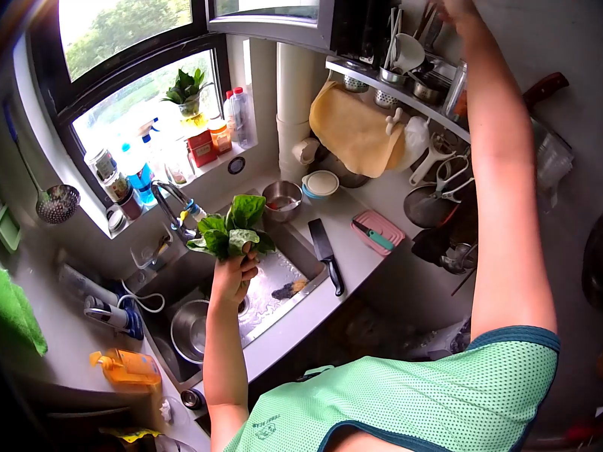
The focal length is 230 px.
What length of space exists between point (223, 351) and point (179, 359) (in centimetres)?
62.8

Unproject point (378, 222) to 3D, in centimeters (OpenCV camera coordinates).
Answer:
(27.2, -1.2, 79.0)

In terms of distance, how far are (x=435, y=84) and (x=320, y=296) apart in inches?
25.34

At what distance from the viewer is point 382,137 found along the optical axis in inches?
18.16

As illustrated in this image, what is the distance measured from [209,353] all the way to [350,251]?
1.818 ft

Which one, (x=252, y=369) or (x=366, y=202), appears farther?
(x=366, y=202)

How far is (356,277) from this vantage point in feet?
2.32

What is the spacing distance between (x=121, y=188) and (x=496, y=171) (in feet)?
2.74

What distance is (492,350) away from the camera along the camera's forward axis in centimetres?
11.4

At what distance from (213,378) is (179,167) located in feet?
1.99

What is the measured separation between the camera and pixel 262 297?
34.13 inches

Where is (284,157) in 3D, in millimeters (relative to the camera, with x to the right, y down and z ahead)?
(-64, -246, 809)

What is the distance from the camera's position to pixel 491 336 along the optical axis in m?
0.12

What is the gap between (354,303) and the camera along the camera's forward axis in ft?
4.64

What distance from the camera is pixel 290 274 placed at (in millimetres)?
925

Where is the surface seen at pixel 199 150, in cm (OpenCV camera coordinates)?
(-36.6, -25.9, 73.1)

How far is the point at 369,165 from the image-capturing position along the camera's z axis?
53.5cm

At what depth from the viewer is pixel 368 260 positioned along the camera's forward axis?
74.7 centimetres

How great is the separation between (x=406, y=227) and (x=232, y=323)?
2.260ft

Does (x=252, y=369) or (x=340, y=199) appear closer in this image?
(x=252, y=369)
